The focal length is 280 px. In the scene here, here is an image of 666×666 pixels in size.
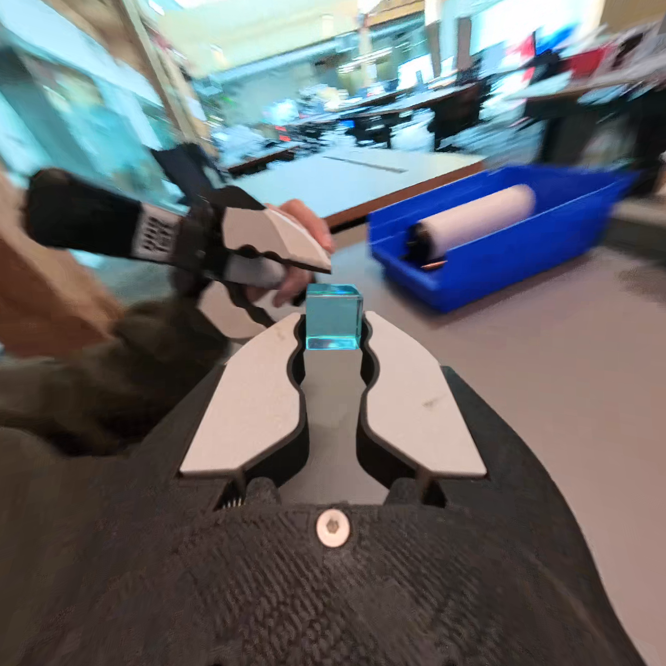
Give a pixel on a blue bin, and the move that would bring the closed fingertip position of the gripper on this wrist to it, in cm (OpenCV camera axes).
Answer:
(504, 266), offset (23.1, -8.1, 23.1)

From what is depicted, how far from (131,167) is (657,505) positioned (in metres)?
6.34

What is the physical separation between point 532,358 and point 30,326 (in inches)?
35.82

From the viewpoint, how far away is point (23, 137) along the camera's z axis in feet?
11.83

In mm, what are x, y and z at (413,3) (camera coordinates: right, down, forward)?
(1358, -5523, 4686)

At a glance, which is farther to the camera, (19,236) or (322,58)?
(322,58)

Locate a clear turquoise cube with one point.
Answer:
[333,321]

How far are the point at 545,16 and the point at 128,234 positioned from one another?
6.83 m

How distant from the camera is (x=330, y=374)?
0.36 m

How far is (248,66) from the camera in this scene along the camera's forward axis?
4.73 meters

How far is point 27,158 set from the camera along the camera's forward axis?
3548mm

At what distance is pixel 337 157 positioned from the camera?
1.42 m

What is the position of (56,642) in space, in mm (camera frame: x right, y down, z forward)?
(-40, 45, 41)

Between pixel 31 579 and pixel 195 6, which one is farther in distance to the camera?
pixel 195 6

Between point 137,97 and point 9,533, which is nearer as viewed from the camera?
point 9,533

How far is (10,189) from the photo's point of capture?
562 millimetres

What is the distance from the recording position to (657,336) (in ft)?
0.97

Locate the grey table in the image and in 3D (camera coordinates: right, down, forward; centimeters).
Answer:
(522,378), at (20.0, 4.8, 29.4)

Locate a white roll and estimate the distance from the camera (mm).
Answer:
(475, 216), 469 mm

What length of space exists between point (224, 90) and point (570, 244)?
6.38 metres

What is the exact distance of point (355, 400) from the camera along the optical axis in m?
0.32
